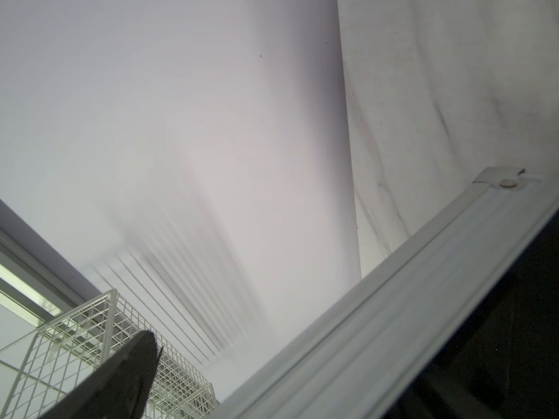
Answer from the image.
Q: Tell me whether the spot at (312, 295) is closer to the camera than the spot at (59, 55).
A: no
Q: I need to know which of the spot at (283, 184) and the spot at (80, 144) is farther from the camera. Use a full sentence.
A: Looking at the spot at (283, 184) and the spot at (80, 144), the one further back is the spot at (283, 184).
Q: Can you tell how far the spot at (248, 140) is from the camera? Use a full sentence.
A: The camera sees the spot at (248, 140) at a depth of 27.7cm.
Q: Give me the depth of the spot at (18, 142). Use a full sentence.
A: The camera sees the spot at (18, 142) at a depth of 18.9cm.
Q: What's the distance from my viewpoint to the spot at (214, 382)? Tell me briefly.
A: The spot at (214, 382) is at a depth of 45.1cm.
